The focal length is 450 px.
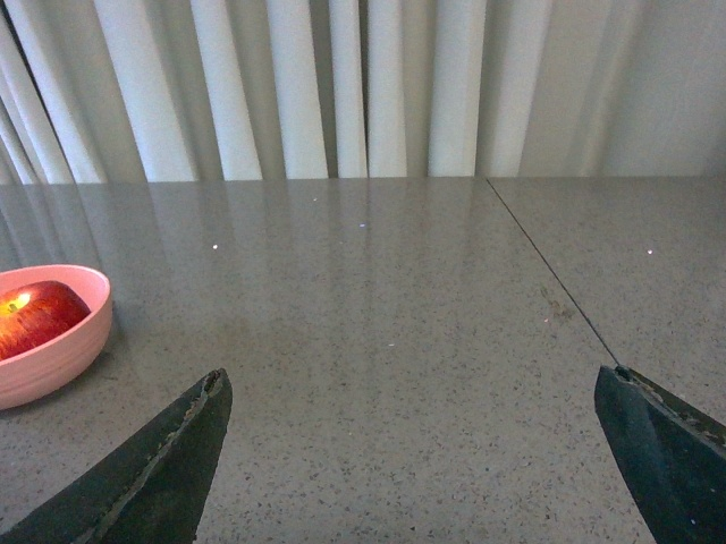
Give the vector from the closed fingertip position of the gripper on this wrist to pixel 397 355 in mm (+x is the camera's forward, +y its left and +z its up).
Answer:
(248, -18, -38)

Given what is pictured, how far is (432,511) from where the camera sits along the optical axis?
0.781ft

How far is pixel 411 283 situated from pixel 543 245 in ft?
0.580

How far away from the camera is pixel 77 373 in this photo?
0.308 m

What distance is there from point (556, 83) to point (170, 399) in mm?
676

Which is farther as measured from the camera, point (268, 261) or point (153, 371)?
point (268, 261)

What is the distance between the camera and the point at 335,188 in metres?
0.678

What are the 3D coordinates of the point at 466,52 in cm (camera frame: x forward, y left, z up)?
(63.2, -14.5, 31.7)

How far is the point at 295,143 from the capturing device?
70.4 cm

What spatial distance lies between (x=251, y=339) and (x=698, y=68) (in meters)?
0.743

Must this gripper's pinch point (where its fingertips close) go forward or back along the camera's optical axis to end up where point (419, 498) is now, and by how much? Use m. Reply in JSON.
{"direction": "forward", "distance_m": 0.145}

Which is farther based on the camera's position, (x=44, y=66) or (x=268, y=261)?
(x=44, y=66)

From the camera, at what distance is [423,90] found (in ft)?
2.266

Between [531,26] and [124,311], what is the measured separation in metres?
0.622

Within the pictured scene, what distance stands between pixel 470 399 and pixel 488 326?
0.089 metres

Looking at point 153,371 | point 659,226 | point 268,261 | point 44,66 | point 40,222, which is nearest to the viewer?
point 153,371

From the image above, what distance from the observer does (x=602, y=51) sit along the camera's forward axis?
2.171ft

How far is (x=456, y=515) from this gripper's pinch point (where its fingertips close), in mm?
175

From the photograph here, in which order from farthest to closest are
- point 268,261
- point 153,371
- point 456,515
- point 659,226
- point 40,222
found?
point 40,222 → point 659,226 → point 268,261 → point 153,371 → point 456,515

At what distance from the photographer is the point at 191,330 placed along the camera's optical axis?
0.381 m

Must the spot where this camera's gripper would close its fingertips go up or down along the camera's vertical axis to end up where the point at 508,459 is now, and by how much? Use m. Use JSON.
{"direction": "down", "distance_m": 0.085}

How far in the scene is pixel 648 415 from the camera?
0.083 m

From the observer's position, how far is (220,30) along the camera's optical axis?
2.036ft

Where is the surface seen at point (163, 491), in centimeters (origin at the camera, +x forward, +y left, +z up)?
(7.2, 3.2, -3.4)

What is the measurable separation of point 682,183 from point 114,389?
790 mm

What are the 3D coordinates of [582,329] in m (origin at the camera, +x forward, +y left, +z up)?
(0.375, -0.182, -0.043)

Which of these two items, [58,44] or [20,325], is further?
[58,44]
